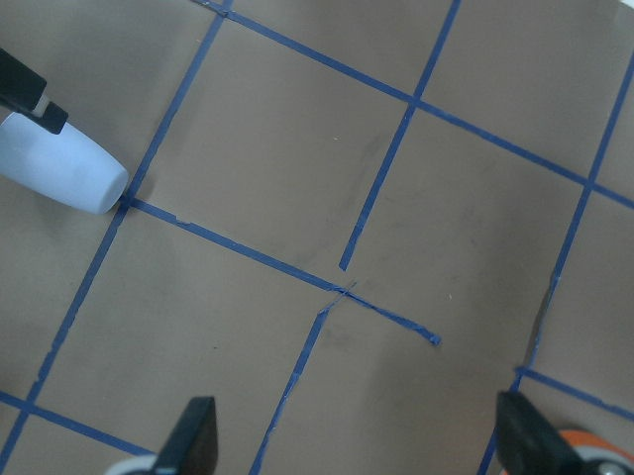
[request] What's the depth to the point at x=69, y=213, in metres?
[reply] I'd estimate 0.494 metres.
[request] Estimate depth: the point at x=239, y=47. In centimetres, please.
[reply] The depth is 52.1 centimetres.
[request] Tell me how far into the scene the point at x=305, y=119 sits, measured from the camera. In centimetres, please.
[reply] 52.4 centimetres.
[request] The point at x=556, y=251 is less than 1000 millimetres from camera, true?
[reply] yes
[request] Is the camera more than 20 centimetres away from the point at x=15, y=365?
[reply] yes
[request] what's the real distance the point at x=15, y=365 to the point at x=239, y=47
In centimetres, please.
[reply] Roughly 41.9 centimetres in a straight line.
